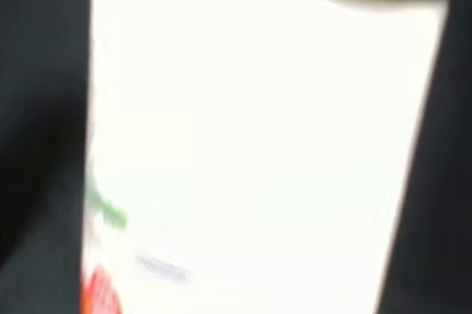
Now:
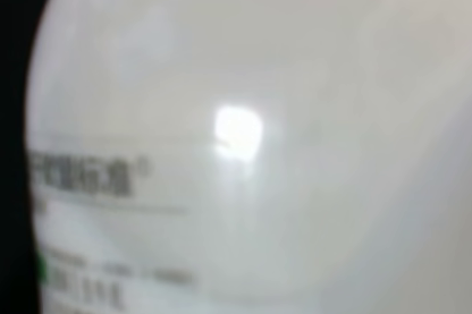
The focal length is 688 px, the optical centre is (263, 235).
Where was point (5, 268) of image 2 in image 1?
out of view
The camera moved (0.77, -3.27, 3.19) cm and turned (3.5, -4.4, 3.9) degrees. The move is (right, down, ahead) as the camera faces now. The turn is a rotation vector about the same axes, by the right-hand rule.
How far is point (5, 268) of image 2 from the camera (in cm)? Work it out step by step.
In image 1: out of view, so can't triangulate
Estimated depth ≈ 41.1 cm
